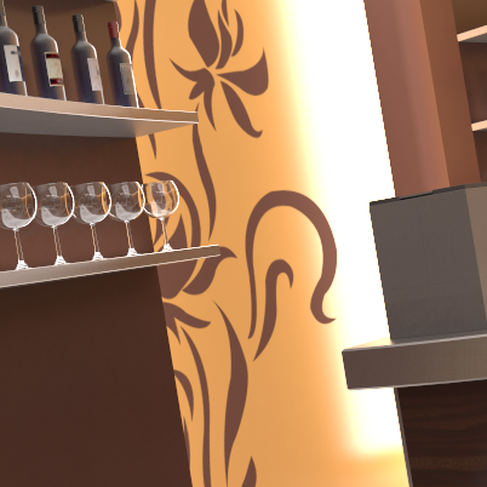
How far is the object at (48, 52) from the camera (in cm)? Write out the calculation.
Endpoints: (38, 5), (51, 98)
Real span ≈ 25.9 cm
Span in pixels = sqrt((51 - 38)^2 + (98 - 5)^2) = 94 px
Focal length ≈ 1070 px
Distance from the camera = focal length * real span / span in pixels = 1070 * 25.9 / 94 = 294.8 cm
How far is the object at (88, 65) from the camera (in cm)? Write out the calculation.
Endpoints: (77, 14), (92, 103)
Real span ≈ 26.2 cm
Span in pixels = sqrt((92 - 77)^2 + (103 - 14)^2) = 90 px
Distance from the camera = focal length * real span / span in pixels = 1070 * 26.2 / 90 = 311.5 cm
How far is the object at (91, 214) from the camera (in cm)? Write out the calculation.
Endpoints: (91, 182), (94, 260)
Real span ≈ 22.2 cm
Span in pixels = sqrt((94 - 91)^2 + (260 - 182)^2) = 78 px
Distance from the camera = focal length * real span / span in pixels = 1070 * 22.2 / 78 = 304.5 cm
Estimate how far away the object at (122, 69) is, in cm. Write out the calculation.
Endpoints: (110, 21), (128, 107)
Real span ≈ 26.6 cm
Span in pixels = sqrt((128 - 110)^2 + (107 - 21)^2) = 88 px
Distance from the camera = focal length * real span / span in pixels = 1070 * 26.6 / 88 = 323.4 cm
